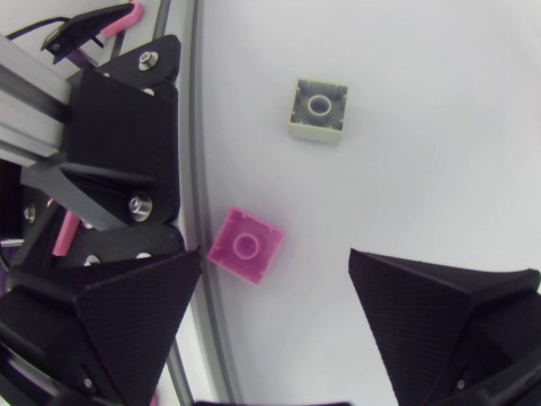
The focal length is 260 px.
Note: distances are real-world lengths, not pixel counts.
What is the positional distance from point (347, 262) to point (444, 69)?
6.53 inches

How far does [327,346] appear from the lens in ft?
0.45

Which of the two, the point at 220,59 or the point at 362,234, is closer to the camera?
the point at 362,234

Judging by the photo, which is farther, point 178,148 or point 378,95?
point 378,95

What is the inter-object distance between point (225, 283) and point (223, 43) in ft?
0.59

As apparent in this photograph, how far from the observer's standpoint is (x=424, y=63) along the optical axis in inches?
5.88

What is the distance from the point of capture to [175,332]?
3.23 inches

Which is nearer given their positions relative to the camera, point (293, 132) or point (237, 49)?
point (293, 132)

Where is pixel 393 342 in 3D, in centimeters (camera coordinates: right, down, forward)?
(3.9, 4.6, 6.8)

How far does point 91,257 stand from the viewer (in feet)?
0.38

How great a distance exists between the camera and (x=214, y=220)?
0.515 ft

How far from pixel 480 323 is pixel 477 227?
0.450ft

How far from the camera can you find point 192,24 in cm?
15.5

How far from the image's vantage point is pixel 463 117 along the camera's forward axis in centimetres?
14.0

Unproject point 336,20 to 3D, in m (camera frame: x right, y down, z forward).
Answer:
(0.052, -0.146, 0.164)

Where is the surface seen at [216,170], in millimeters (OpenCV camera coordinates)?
(-34, -20, 161)

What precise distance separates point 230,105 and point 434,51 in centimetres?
17.0

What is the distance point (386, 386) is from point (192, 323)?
132 mm

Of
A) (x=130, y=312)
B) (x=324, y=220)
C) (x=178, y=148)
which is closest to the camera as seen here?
(x=130, y=312)

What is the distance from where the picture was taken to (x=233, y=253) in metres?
0.14

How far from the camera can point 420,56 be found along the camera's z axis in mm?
150

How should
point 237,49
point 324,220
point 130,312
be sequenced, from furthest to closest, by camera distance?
point 237,49 > point 324,220 > point 130,312

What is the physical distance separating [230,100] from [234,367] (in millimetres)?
179
